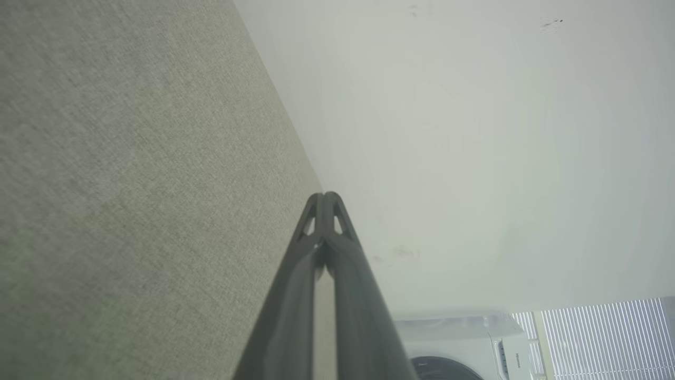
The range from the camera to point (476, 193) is 74.7 centimetres.
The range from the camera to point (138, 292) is 13.7 centimetres.
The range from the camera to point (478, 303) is 103.6 centimetres.
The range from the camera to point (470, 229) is 83.3 centimetres.
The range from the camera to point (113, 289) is 12.6 centimetres.
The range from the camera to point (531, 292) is 97.4 centimetres.
